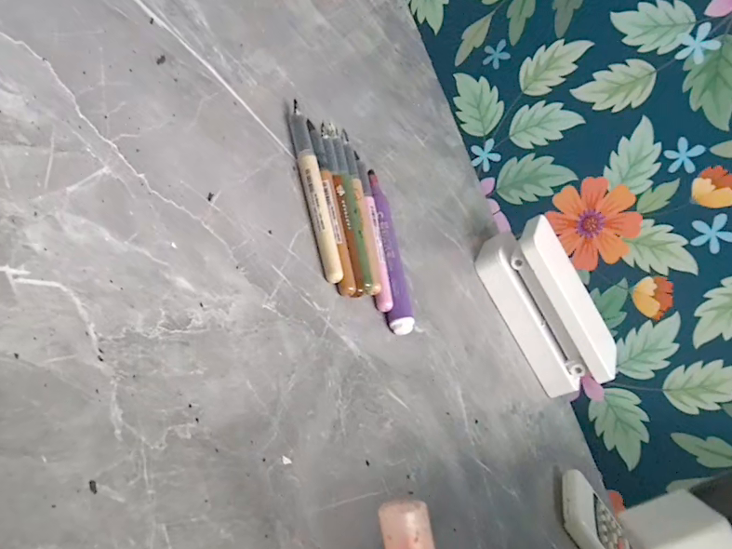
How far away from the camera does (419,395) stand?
423 millimetres

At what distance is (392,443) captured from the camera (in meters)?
0.373

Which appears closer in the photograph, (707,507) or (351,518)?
(707,507)

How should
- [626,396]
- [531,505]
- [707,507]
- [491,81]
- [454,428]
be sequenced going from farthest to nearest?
[491,81]
[626,396]
[531,505]
[454,428]
[707,507]

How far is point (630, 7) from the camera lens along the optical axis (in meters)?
0.735

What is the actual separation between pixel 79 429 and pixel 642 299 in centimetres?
63.5

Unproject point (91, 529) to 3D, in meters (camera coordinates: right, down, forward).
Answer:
(-0.092, 0.081, 0.190)

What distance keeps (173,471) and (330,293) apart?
17.3 cm

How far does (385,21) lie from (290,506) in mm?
532

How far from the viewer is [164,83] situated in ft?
1.076

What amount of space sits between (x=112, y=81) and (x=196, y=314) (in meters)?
0.116

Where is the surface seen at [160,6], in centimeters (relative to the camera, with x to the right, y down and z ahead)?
(-12.0, -14.4, 35.6)

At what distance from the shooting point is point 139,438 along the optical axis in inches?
8.73

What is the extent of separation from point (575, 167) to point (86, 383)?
2.090 ft

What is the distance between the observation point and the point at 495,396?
20.76 inches

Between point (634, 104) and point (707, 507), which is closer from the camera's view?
point (707, 507)

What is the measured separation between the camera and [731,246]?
0.690 meters

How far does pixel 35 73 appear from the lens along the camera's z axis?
9.94 inches

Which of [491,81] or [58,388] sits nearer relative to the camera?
[58,388]

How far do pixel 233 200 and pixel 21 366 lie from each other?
165 mm

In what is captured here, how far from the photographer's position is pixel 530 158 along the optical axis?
0.772m

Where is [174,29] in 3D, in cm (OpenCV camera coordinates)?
(-11.2, -13.2, 35.8)

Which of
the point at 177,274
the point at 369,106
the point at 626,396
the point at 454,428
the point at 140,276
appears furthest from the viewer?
the point at 626,396
